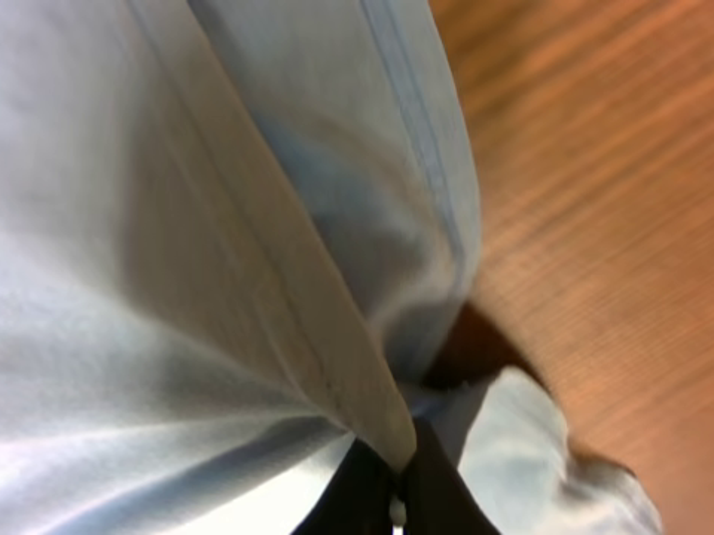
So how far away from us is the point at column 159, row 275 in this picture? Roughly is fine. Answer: I'd estimate 14 centimeters.
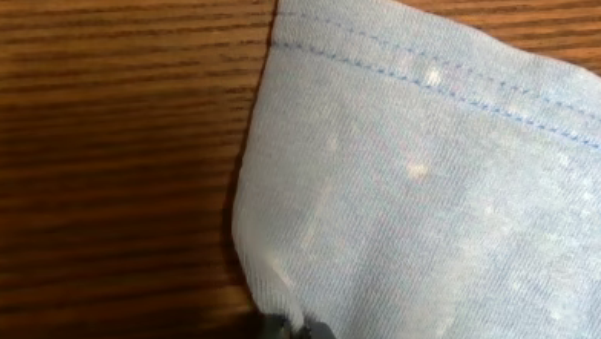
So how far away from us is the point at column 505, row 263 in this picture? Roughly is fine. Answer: I'd estimate 10 centimeters.
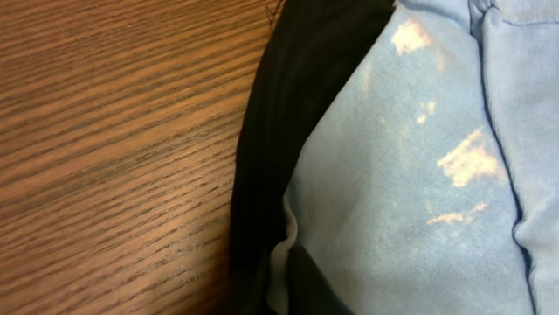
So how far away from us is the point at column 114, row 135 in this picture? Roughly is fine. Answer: I'd estimate 11 centimeters.
